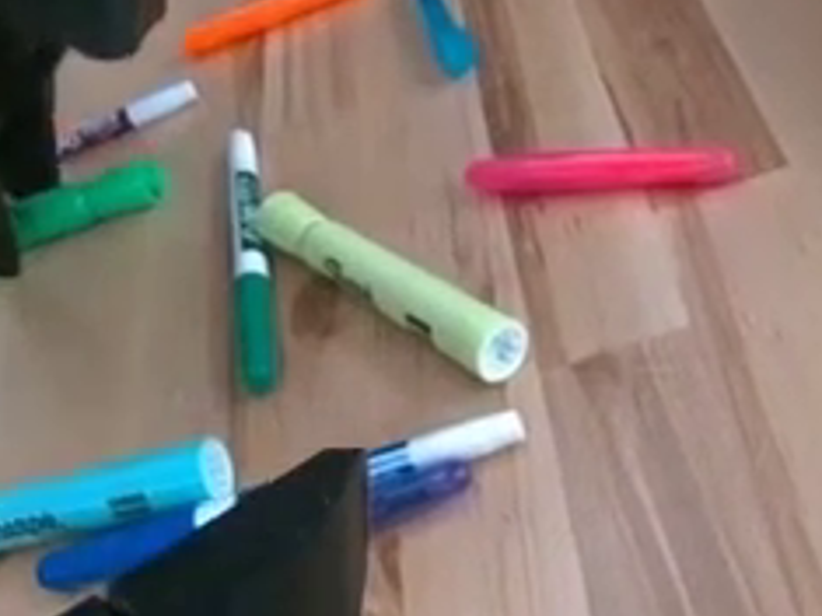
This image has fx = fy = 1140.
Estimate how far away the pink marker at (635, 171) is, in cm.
37.2
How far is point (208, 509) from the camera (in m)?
0.307
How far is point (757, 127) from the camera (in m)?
0.361
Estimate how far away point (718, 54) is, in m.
0.394
